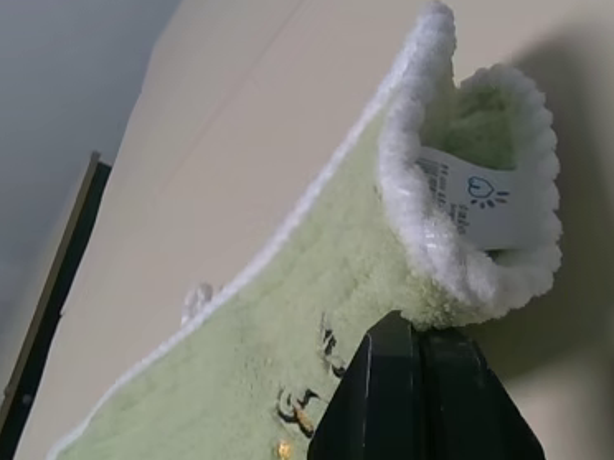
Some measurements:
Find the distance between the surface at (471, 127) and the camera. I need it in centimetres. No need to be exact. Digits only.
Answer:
17
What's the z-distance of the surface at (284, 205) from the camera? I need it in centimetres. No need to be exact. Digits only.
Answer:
32
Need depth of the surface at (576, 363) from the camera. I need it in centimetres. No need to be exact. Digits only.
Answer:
13
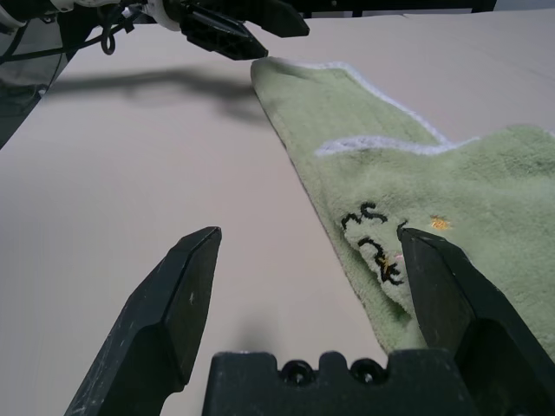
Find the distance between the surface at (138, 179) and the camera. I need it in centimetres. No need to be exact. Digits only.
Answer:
23
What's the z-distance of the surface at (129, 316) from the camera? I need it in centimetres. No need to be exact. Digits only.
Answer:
8
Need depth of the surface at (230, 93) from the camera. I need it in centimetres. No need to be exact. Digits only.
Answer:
36
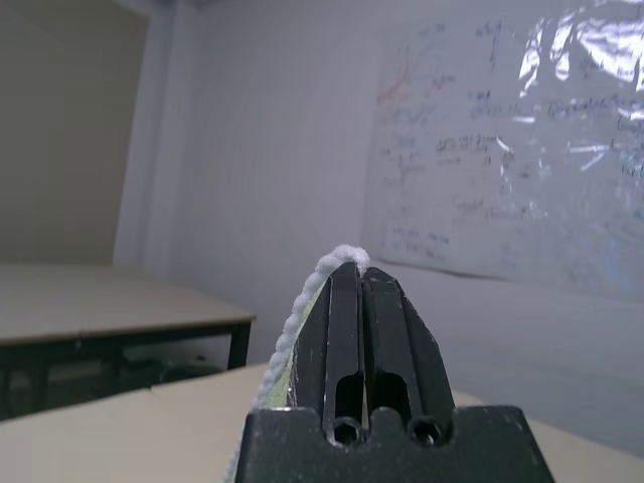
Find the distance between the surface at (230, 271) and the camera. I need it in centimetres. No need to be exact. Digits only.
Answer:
182
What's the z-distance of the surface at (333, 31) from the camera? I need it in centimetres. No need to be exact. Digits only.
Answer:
146
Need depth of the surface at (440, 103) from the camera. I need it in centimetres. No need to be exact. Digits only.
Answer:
116
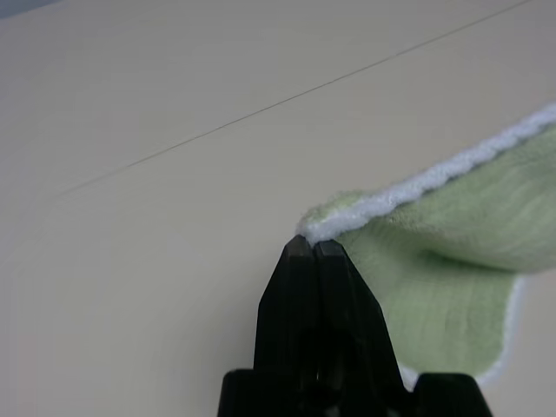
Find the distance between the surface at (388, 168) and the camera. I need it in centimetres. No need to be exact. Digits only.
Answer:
34
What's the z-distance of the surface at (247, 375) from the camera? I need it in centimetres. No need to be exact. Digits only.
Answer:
6
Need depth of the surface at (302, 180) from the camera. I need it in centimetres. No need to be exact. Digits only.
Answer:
35
